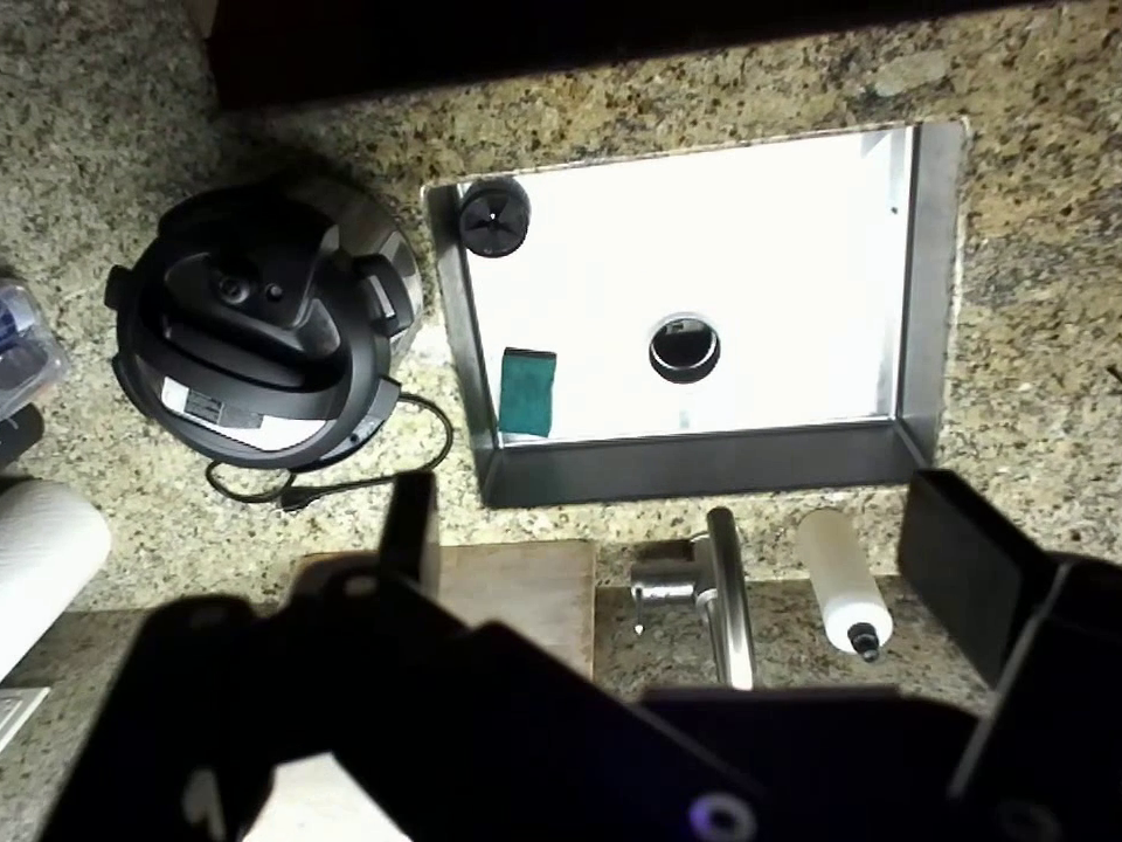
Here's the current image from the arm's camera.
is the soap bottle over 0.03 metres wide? Yes
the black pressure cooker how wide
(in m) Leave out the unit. 0.240
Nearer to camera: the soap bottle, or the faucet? faucet
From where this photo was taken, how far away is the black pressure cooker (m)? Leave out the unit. 0.681
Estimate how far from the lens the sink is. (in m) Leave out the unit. 1.079
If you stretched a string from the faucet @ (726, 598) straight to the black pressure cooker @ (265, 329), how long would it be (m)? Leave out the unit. 0.427
